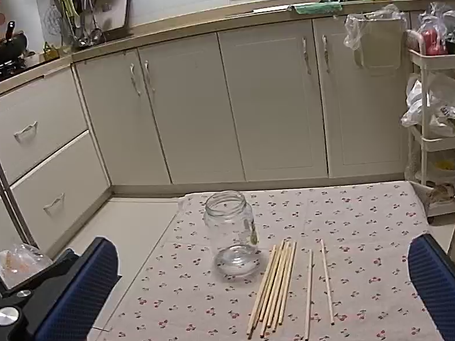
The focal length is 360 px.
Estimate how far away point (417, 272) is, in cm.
10.9
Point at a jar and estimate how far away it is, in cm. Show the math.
Location: (229, 214)
Edges: (209, 239), (255, 229)
Apparent size = √((255 − 209)² + (239 − 229)²) = 47 px
Real size ≈ 7.9 cm
Distance from the camera = focal length × real size ÷ apparent size = 360 × 7.9 ÷ 47 = 60.5 cm
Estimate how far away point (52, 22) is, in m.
1.835
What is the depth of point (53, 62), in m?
1.369
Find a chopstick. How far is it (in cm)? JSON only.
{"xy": [322, 238], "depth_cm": 63.4}
